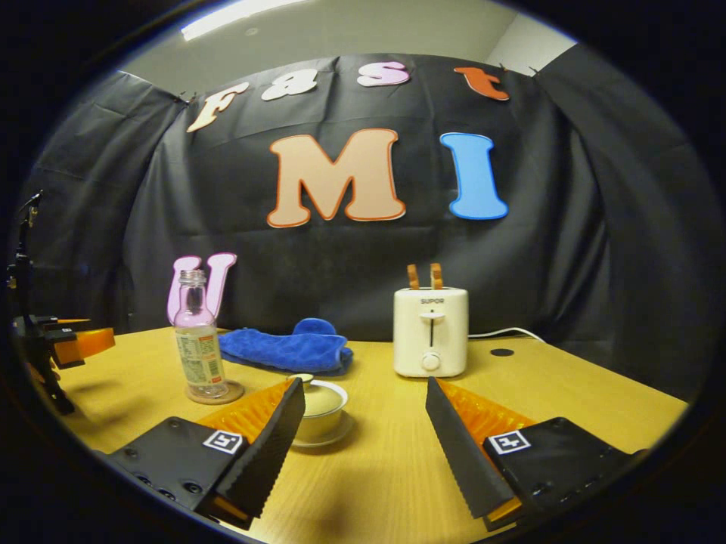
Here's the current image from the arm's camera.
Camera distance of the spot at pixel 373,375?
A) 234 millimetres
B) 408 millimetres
B
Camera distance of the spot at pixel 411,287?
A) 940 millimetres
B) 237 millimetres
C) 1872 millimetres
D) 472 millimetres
D
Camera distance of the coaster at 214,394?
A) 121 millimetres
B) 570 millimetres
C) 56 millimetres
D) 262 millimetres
D
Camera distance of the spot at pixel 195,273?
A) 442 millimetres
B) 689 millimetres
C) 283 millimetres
C
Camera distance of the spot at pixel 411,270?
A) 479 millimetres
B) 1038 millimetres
A
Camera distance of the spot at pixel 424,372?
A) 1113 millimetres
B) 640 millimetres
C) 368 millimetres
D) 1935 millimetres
C
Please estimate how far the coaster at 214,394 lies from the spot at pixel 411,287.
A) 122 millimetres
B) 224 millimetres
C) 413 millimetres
C
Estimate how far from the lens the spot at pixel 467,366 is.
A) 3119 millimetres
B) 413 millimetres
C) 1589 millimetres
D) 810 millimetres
B
